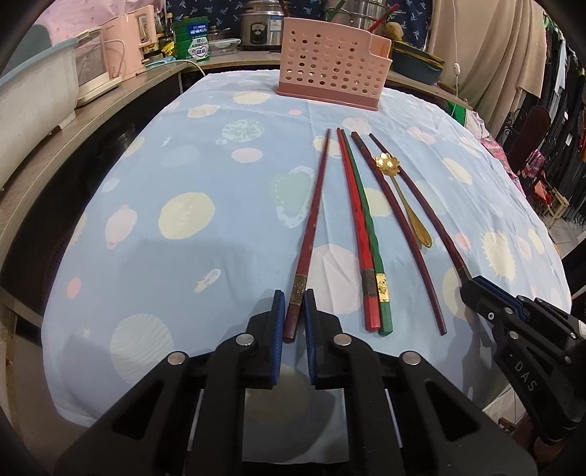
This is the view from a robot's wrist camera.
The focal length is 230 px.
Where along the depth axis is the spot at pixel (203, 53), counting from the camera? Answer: I'd estimate 53.3 cm.
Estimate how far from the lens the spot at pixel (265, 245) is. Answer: Maybe 14.9 cm.
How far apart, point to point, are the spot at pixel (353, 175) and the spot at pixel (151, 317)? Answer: Around 19.9 cm.
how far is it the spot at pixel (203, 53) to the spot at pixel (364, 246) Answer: About 82.6 cm apart.
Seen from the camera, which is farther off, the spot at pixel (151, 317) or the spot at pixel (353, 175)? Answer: The spot at pixel (353, 175) lies farther out.
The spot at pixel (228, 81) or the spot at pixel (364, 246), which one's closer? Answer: Going with the spot at pixel (364, 246).
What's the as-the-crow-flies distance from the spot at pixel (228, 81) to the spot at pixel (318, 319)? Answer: ~47.4 cm
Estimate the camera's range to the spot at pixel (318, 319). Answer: 9.6 cm, roughly.
